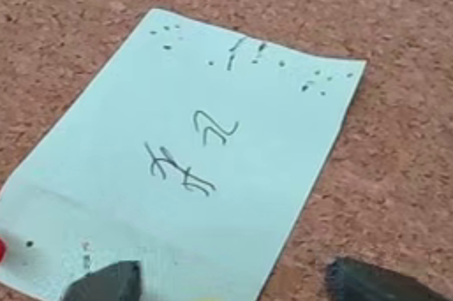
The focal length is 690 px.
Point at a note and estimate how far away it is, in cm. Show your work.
Pixel: (180, 168)
Edge pixels: (63, 115), (292, 225)
Size in the image = sqrt((292 - 63)^2 + (225 - 115)^2) = 254 px
True size: about 5.0 cm
Distance from the camera = focal length * true size / size in the image = 690 * 5.0 / 254 = 13.6 cm
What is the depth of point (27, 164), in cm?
13.0
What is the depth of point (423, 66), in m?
0.146
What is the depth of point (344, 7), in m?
0.157
